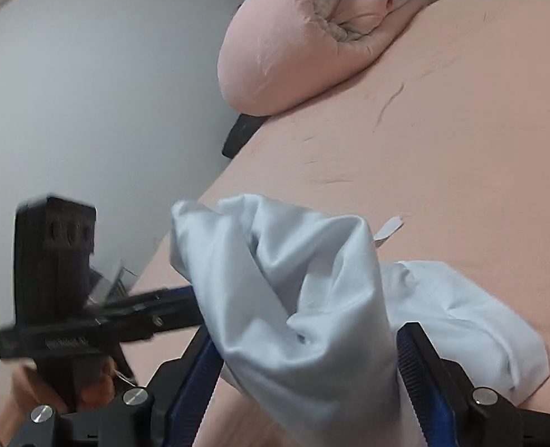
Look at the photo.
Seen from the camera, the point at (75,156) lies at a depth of 189 cm.
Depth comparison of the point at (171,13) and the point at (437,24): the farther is the point at (171,13).
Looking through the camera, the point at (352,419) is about 10 cm away.
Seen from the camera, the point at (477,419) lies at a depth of 6 cm.
